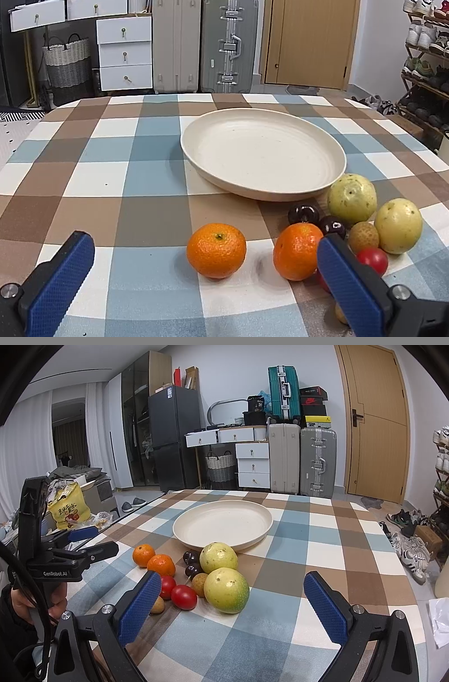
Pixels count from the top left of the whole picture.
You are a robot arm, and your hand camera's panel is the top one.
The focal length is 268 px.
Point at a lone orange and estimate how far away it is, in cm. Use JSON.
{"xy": [216, 251], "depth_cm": 16.6}
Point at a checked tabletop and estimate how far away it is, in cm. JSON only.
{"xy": [125, 184], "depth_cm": 27.2}
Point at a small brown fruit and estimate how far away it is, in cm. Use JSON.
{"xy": [362, 235], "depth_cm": 18.3}
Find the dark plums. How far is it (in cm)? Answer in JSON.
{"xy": [304, 214], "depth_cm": 21.3}
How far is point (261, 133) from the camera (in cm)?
37.4
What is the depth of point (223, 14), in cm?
148.7
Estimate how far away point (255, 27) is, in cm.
155.2
